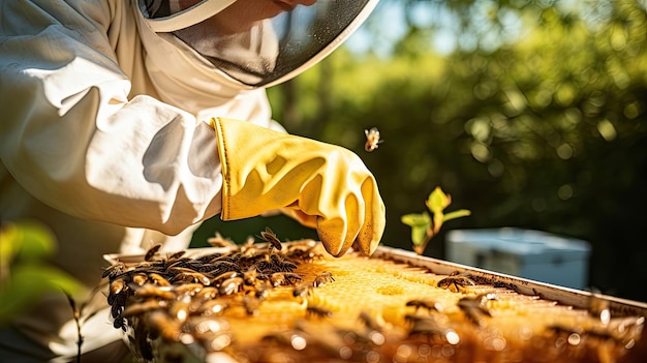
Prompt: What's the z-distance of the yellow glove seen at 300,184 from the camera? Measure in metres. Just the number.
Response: 1.079

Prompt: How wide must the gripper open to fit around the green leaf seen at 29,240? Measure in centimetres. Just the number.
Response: 3.0

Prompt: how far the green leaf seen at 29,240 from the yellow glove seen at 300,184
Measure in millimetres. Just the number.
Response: 411

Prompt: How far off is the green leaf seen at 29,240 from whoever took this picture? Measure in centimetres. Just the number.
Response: 72.3

